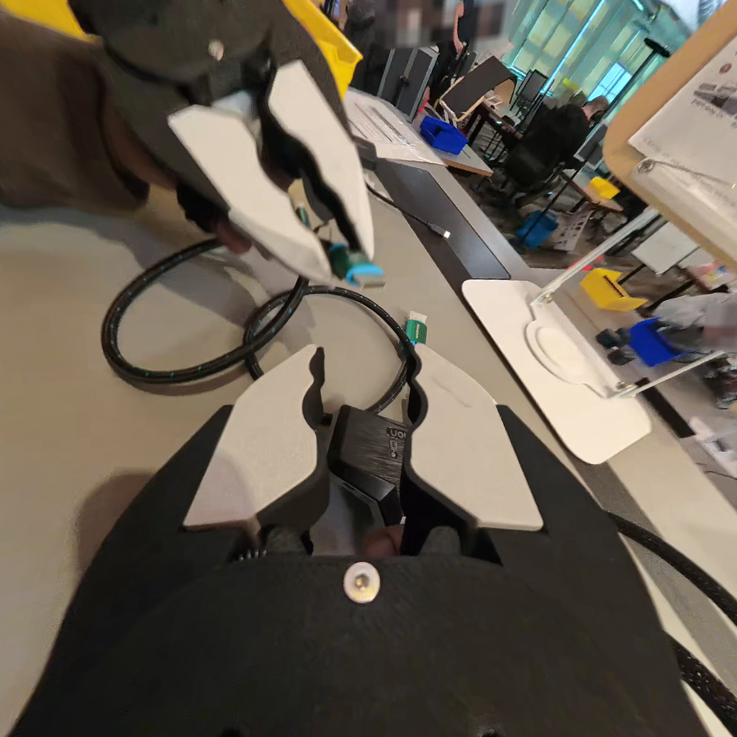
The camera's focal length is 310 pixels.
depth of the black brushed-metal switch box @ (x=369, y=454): 160 mm
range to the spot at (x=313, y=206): 198 mm
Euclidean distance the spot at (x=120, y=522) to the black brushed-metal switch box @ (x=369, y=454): 110 mm
